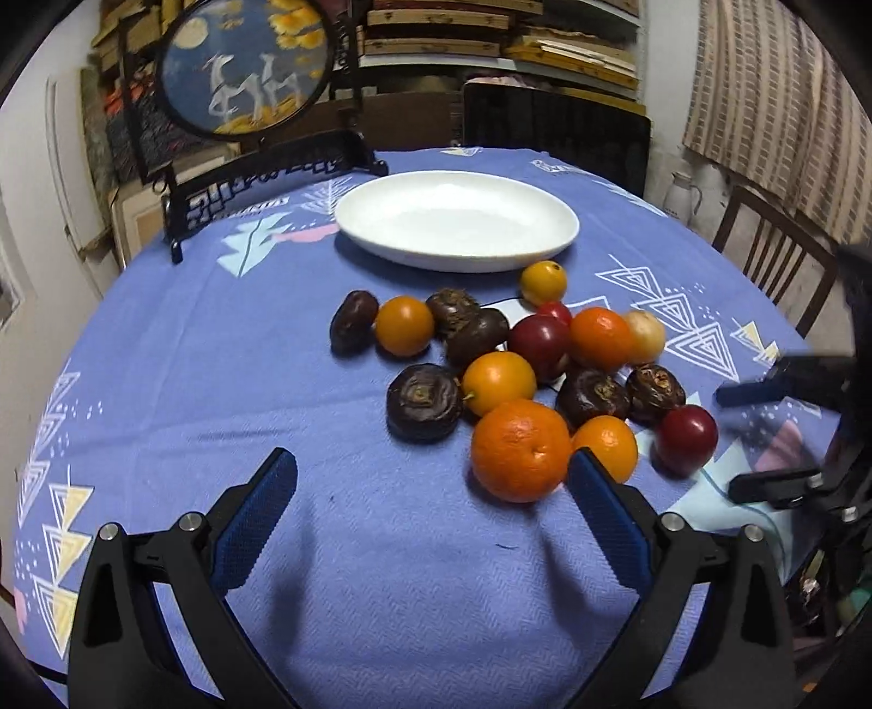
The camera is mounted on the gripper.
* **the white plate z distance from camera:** 35.6 centimetres
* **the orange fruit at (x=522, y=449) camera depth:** 12.6 centimetres
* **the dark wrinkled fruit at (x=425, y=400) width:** 3.8 centimetres
